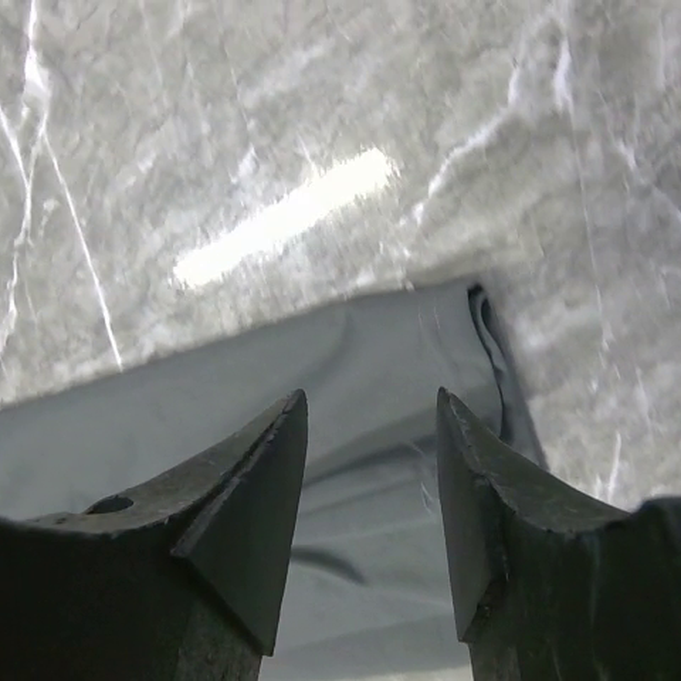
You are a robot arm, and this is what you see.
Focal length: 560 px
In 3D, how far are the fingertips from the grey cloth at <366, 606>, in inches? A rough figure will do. 7 inches
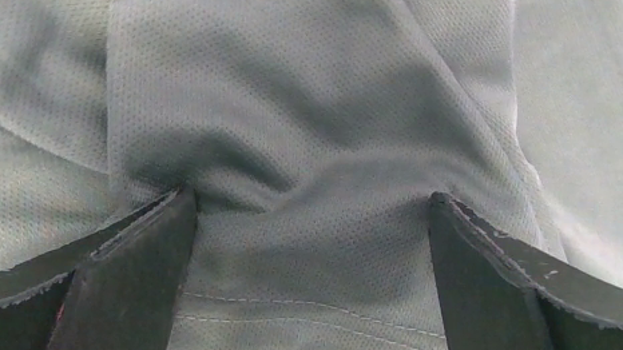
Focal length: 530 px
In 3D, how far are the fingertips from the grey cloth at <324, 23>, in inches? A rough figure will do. 2 inches
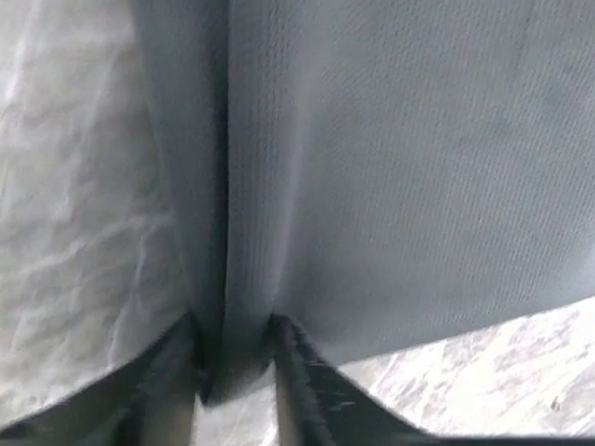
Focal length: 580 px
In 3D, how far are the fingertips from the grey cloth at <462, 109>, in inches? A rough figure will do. 3 inches
